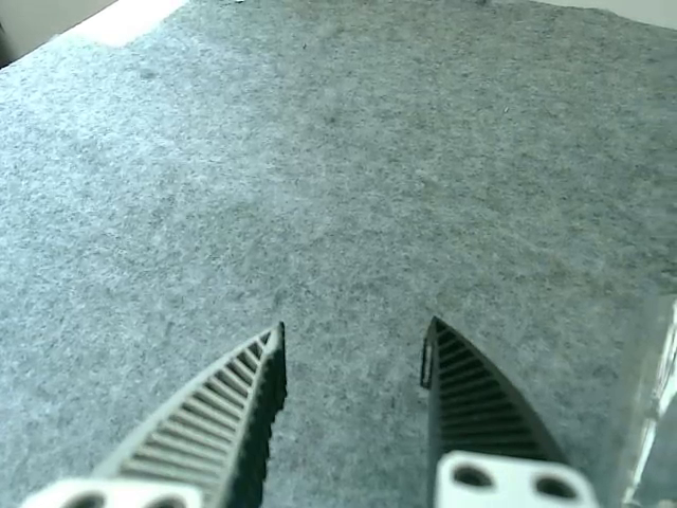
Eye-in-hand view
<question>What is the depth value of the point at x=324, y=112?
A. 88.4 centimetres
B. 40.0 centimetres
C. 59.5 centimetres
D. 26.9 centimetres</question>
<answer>D. 26.9 centimetres</answer>
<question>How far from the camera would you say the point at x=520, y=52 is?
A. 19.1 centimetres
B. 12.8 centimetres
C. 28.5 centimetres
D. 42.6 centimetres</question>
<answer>C. 28.5 centimetres</answer>
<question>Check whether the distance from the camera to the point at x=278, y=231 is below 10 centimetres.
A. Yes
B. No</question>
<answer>B. No</answer>
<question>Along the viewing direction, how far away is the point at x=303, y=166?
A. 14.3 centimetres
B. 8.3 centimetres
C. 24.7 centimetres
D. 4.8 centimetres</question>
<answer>C. 24.7 centimetres</answer>
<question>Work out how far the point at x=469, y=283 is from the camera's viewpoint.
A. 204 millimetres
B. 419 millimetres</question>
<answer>A. 204 millimetres</answer>
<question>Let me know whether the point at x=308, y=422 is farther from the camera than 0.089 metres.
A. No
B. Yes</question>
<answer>B. Yes</answer>
